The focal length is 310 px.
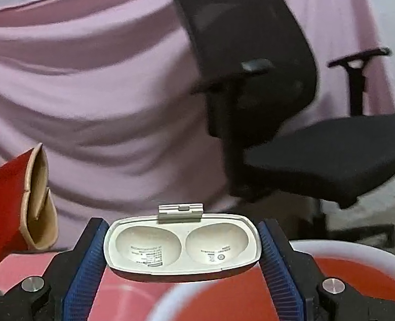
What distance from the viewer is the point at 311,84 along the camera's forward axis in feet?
3.213

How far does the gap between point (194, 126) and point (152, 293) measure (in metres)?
0.778

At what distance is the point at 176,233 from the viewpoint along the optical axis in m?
0.114

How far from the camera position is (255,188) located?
2.242 feet

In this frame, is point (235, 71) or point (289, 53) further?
point (289, 53)

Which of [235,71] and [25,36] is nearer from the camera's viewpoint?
[235,71]

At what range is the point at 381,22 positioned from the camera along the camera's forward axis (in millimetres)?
1046

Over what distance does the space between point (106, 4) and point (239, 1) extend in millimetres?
467

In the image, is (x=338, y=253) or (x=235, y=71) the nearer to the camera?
(x=338, y=253)

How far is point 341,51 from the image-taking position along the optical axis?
1.024 meters

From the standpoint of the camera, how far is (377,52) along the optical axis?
765 millimetres

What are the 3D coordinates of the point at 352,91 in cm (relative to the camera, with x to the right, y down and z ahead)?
(50.1, -21.3, 89.6)

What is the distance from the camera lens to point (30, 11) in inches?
37.10

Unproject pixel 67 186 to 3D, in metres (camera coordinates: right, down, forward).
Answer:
(-0.465, 0.098, 1.052)

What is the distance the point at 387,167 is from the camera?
0.536 metres

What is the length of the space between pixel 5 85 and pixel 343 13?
4.290 feet

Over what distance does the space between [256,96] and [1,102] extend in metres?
0.909
